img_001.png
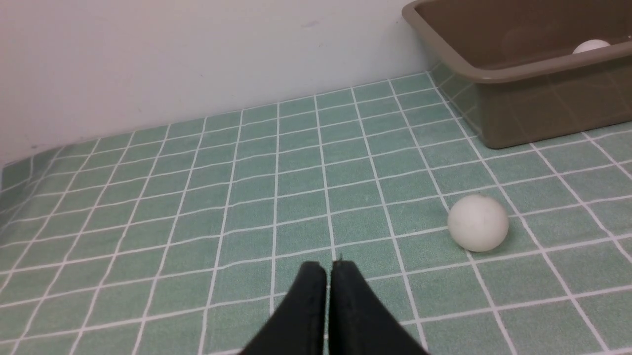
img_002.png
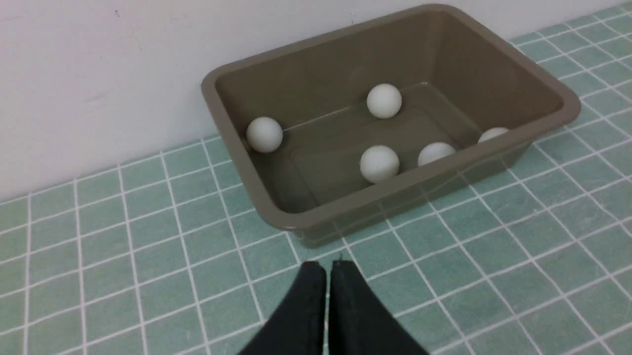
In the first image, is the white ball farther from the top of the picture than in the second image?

Yes.

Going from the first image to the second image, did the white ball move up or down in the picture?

Up.

